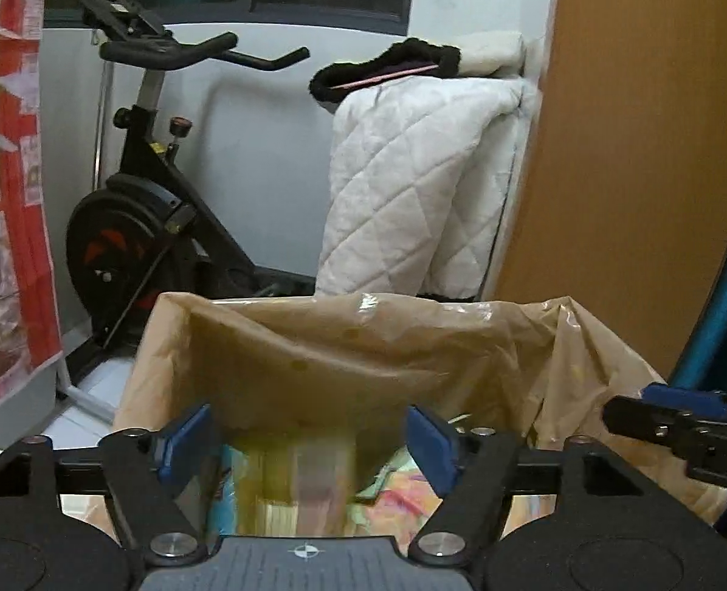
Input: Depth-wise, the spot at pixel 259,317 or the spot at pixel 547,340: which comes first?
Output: The spot at pixel 259,317
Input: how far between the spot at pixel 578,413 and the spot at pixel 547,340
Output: 0.062 meters
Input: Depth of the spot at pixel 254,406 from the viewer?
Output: 0.292 meters
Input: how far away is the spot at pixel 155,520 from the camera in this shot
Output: 0.061 meters
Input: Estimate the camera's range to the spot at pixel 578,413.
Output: 0.299 meters
